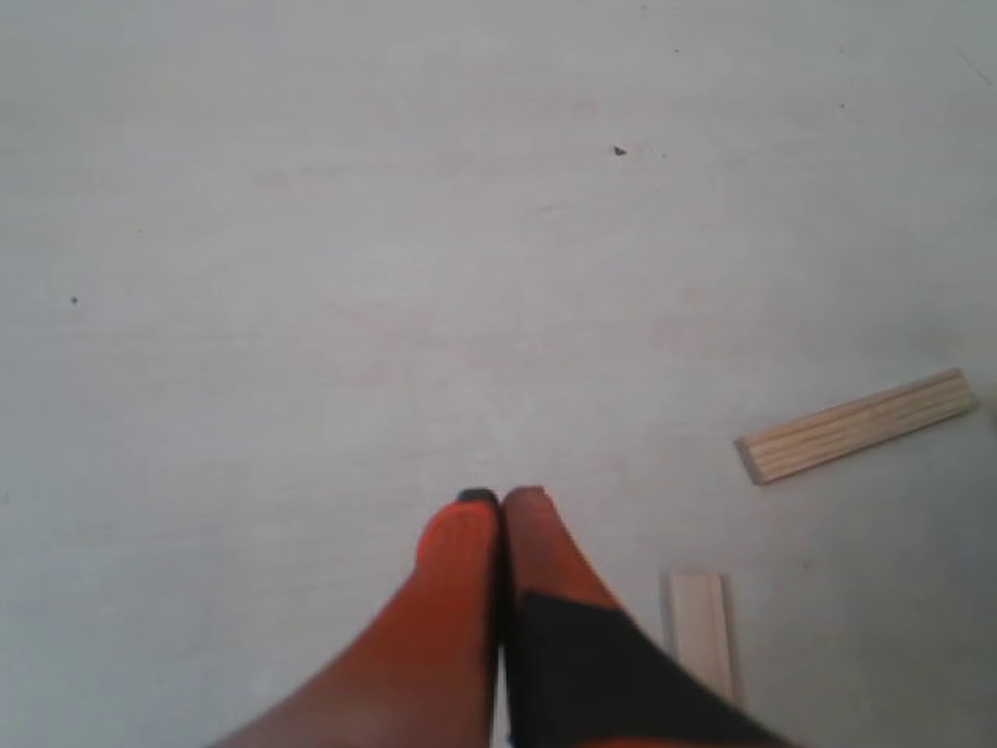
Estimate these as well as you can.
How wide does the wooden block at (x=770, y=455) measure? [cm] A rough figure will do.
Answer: 2 cm
